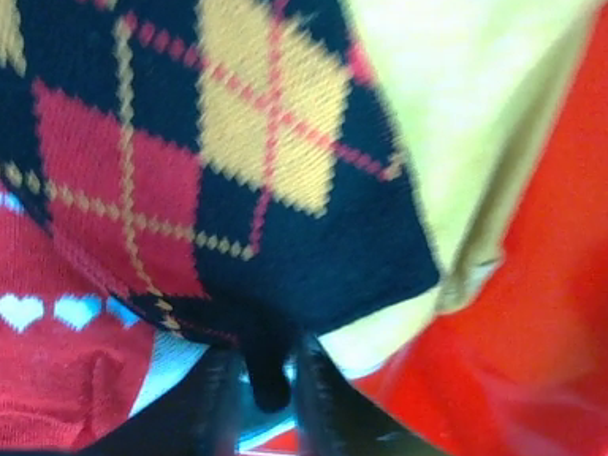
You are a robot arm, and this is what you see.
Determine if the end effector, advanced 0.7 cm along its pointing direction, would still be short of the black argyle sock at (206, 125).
Yes.
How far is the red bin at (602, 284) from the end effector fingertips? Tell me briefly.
The red bin at (602, 284) lies roughly 7.7 cm from the fingertips.
